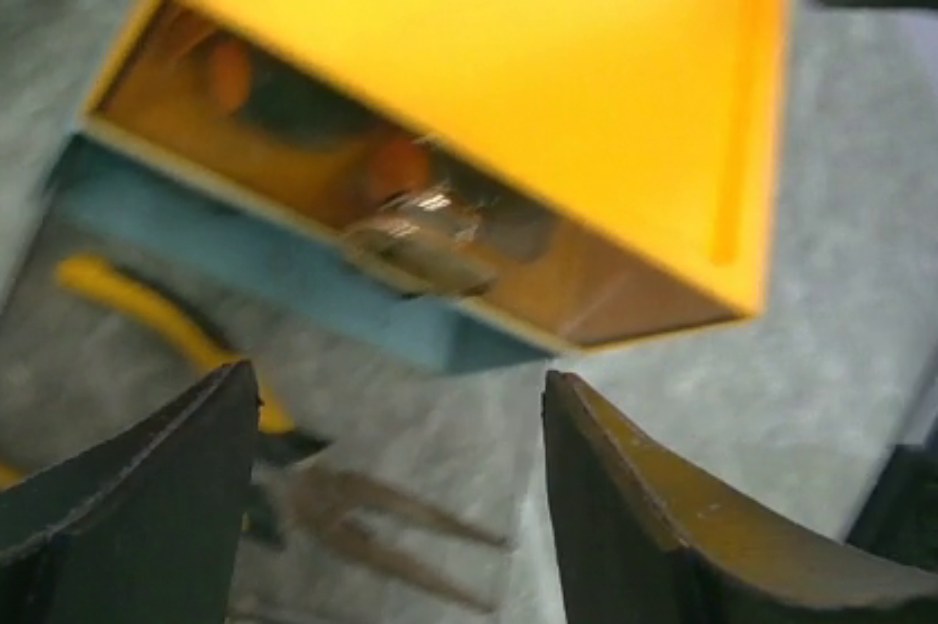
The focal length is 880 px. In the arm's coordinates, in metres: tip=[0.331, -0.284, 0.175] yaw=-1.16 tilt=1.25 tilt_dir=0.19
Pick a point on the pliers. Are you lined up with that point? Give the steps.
Pliers: at (310, 497)
Where the gripper would land if lowered vertically: (144, 464)
Offset right in the image ~ 0.059 m
Offset up in the image ~ -0.008 m
Image right, in the arm's axes = (cos(yaw), sin(yaw)) = (cos(-1.16), sin(-1.16)) = (0.399, -0.917)
Image up, in the arm's axes = (-sin(yaw), cos(yaw)) = (0.917, 0.399)
Move = offset right * image right + offset up * image up = 0.059 * (0.399, -0.917) + (-0.008) * (0.917, 0.399) = (0.016, -0.057) m
New position = tip + move = (0.331, -0.284) + (0.016, -0.057) = (0.347, -0.341) m
Distance to move = sqrt(0.016**2 + (-0.057)**2) = 0.059 m
Lined up (within 0.02 m)? 0.059 >= 0.02, so no
